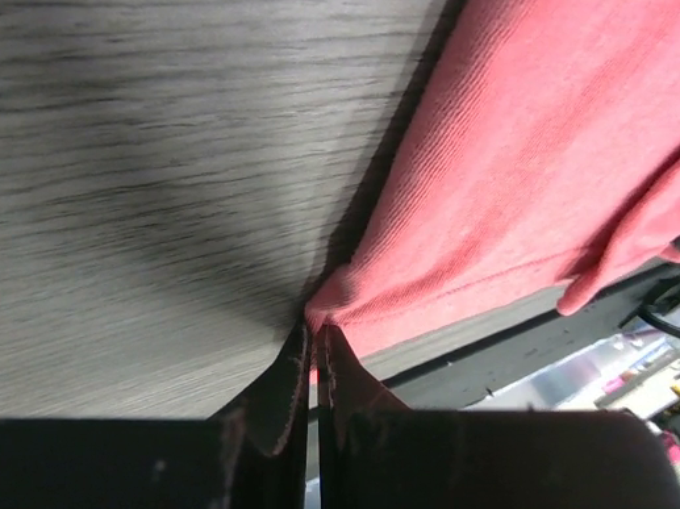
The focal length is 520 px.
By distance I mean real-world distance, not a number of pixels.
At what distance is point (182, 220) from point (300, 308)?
0.056 meters

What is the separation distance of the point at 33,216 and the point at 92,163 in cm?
1.2

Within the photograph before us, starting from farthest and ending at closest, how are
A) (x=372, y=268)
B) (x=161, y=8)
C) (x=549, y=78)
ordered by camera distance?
1. (x=372, y=268)
2. (x=549, y=78)
3. (x=161, y=8)

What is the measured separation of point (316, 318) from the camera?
0.463 feet

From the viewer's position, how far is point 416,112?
0.098m

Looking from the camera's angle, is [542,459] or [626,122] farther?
[626,122]

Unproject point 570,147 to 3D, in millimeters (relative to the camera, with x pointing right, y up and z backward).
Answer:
(59, 27, -133)

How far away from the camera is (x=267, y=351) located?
15.2cm

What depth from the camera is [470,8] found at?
3.27 inches

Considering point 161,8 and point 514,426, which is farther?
point 161,8

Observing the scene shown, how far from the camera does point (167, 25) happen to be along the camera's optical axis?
6.4cm

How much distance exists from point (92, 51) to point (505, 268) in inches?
6.05

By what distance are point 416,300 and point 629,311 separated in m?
0.321

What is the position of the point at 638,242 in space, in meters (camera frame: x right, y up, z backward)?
(0.126, 0.005, -0.219)

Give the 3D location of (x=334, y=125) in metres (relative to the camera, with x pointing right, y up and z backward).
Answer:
(-0.001, 0.023, -0.092)

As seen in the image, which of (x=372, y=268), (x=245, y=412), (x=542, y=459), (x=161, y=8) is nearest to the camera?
(x=542, y=459)

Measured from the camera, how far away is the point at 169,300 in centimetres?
10.8

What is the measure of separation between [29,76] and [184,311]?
63 mm

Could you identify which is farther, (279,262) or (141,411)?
(141,411)

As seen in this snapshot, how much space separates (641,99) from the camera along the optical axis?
131mm

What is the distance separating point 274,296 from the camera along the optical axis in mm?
129

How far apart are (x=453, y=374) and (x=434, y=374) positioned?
0.022m

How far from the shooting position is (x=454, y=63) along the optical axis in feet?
0.291
